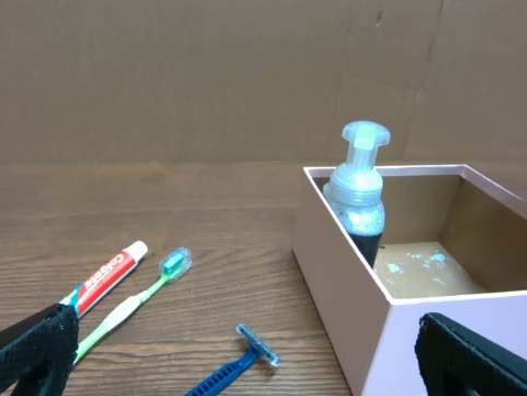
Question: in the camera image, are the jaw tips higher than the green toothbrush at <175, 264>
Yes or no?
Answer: No.

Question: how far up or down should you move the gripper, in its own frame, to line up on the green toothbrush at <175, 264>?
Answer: The gripper should go 5.5 inches down.

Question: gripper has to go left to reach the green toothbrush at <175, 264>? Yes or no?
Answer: yes

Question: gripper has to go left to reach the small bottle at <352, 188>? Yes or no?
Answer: no

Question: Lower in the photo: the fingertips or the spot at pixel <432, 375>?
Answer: The spot at pixel <432, 375> is lower in the photo.

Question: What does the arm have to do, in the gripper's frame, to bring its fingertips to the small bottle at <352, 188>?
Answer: Move the gripper 3.3 inches right, 1.7 inches down and 7.2 inches forward.

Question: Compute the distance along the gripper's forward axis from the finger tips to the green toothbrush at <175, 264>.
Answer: 8.5 inches or so.

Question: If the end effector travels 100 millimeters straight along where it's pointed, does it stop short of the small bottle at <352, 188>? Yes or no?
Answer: yes

